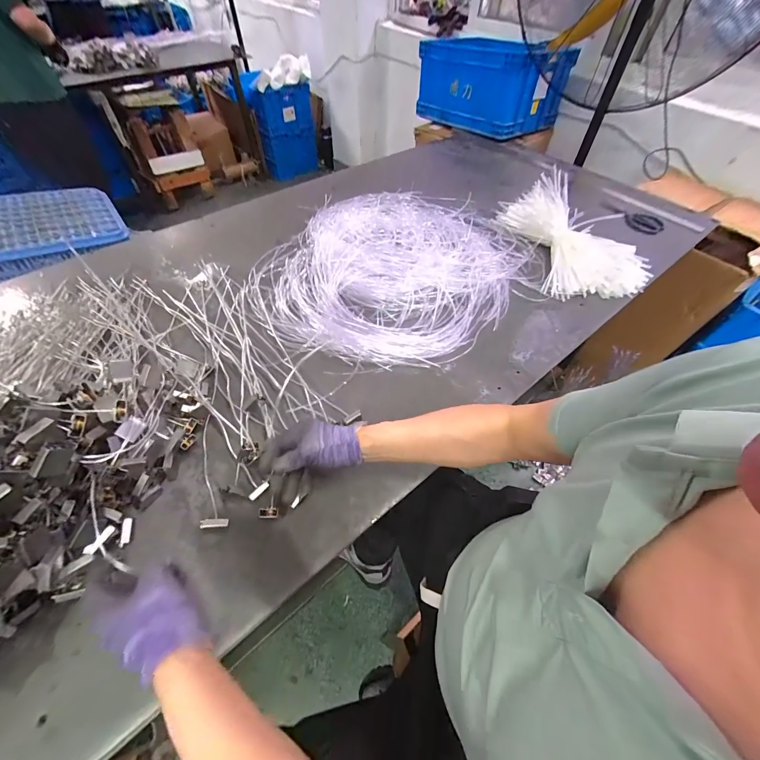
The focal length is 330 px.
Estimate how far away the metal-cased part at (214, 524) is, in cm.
47.0
